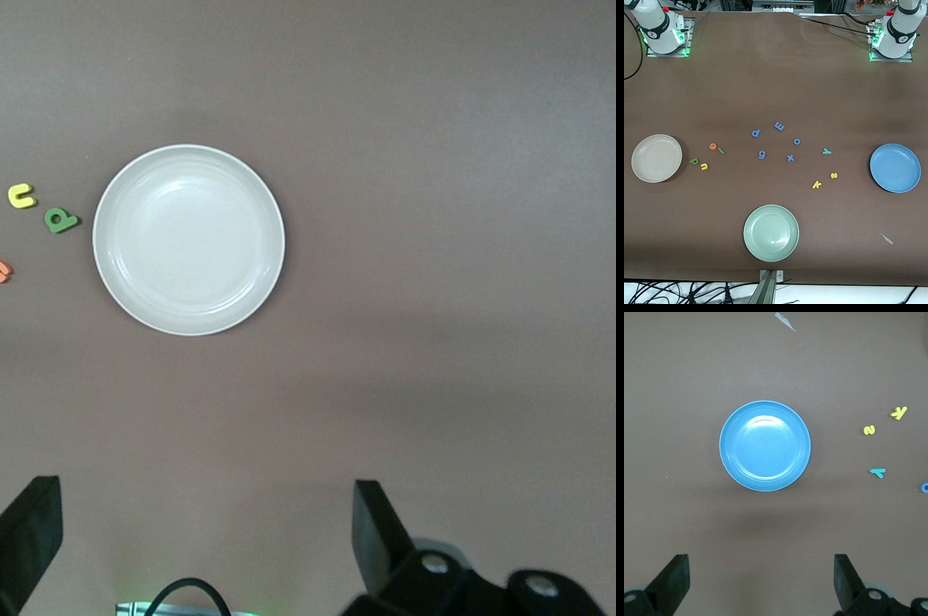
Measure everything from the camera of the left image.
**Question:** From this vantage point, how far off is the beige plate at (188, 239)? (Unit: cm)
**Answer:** 53.4 cm

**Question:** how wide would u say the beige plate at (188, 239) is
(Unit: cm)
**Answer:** 20.1 cm

